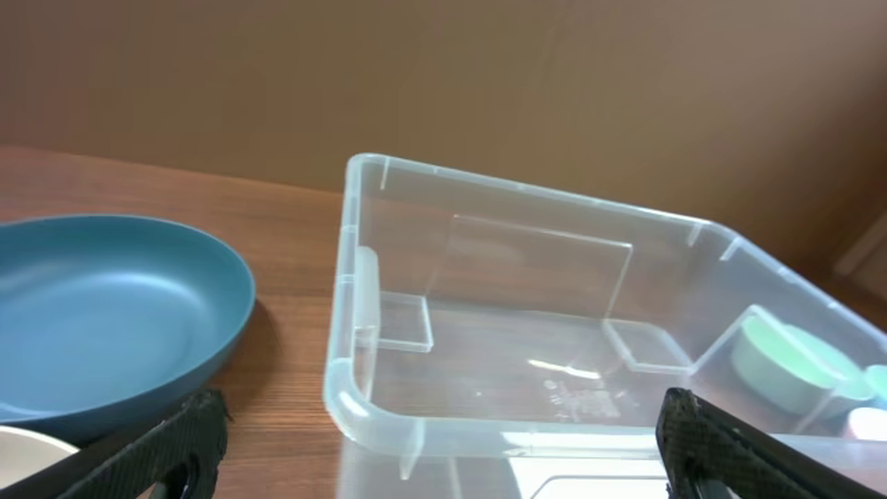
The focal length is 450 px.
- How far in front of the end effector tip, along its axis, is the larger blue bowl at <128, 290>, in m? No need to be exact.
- 0.23 metres
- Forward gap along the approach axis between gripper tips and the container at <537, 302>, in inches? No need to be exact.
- 13 inches
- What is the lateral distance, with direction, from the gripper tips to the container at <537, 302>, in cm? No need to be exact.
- Right 10 centimetres
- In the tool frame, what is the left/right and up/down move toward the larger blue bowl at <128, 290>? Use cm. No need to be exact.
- Left 25 centimetres, down 11 centimetres
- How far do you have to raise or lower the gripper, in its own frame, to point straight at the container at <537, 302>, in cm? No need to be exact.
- Down 18 centimetres
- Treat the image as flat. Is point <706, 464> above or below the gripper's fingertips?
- Below
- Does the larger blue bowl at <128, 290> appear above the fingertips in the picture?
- Yes
